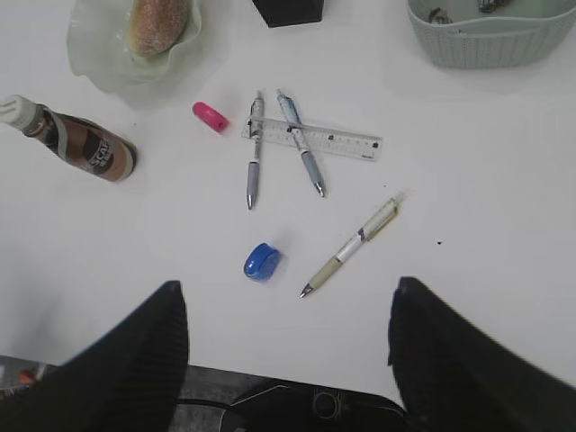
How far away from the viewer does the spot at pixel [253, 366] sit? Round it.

0.47 m

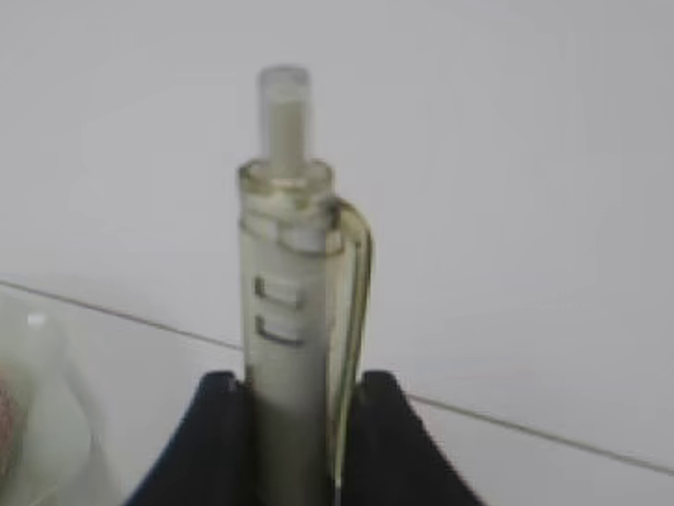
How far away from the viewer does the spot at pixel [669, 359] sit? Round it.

0.50 m

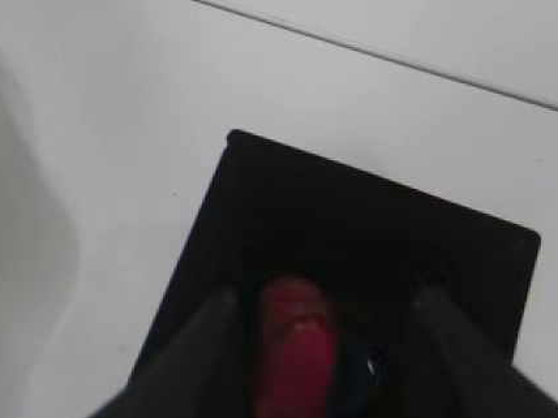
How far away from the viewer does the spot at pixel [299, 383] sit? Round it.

0.11 m

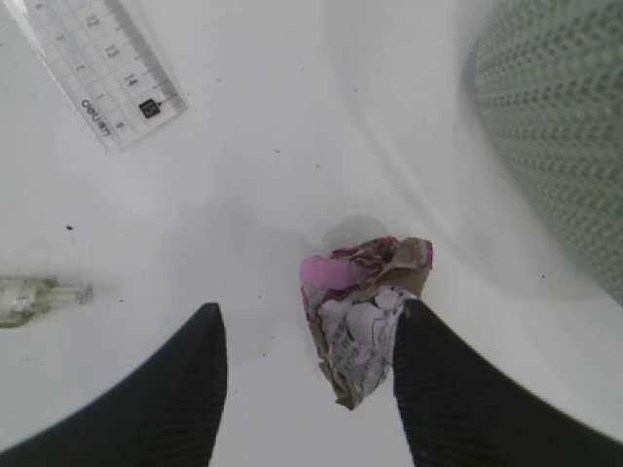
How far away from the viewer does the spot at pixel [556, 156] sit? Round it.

0.13 m

